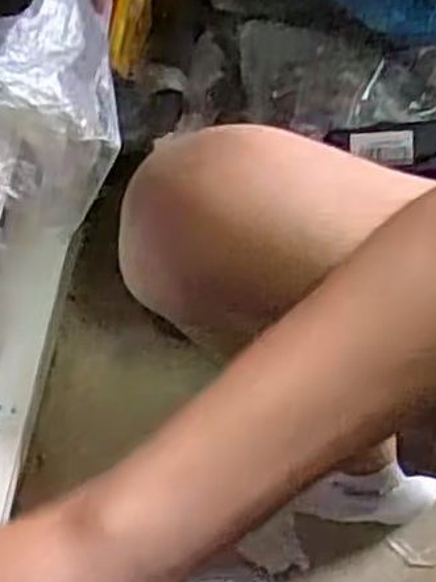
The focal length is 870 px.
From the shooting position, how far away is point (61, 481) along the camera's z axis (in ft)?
2.817

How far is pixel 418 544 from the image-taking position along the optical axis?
2.612 feet

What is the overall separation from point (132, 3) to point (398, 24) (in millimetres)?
254

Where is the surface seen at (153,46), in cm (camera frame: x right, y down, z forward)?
(-6.5, -23.9, 87.9)

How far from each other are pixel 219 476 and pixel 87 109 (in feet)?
1.162

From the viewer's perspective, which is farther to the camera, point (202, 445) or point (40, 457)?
point (40, 457)

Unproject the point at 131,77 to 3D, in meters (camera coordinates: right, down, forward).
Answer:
(-0.082, -0.197, 0.821)

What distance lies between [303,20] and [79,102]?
0.355 m

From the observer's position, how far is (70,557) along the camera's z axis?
9.59 inches

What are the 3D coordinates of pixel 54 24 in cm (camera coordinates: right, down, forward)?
(-10.7, -17.2, 57.5)

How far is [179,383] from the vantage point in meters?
0.925

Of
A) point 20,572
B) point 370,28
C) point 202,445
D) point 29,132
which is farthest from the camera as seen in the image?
point 370,28

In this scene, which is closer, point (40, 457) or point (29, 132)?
point (29, 132)

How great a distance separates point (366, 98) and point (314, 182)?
0.430 m

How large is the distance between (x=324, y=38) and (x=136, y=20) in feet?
0.597

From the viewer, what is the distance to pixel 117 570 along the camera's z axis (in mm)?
249

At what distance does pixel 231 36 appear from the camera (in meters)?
0.863

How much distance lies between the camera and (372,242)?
355 mm

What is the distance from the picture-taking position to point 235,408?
0.288m

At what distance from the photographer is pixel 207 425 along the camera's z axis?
0.923 feet

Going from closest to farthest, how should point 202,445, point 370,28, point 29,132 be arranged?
point 202,445
point 29,132
point 370,28

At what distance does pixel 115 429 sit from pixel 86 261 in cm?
17.7

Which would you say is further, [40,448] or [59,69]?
[40,448]
